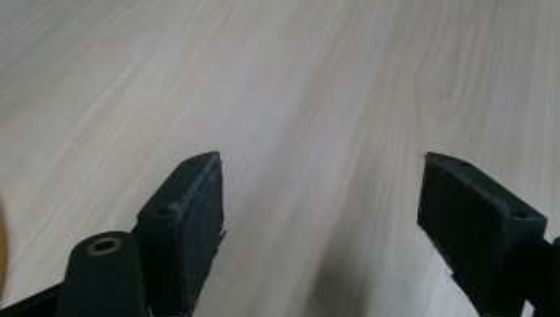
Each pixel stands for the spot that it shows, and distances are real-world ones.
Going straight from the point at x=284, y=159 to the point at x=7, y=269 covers 4.5 in.
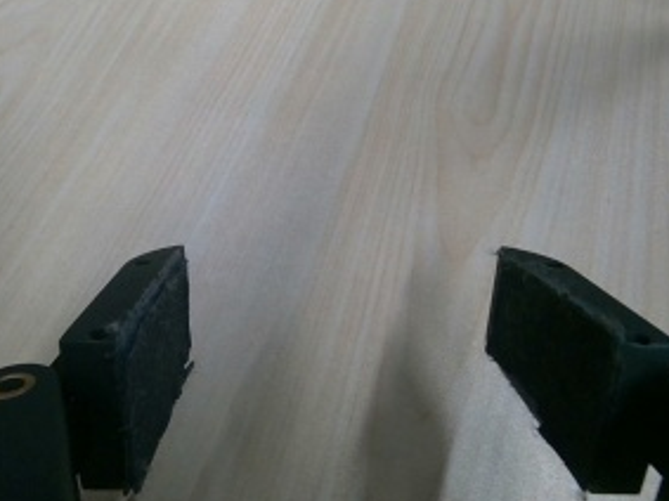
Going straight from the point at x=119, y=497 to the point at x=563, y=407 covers 3.8 in.
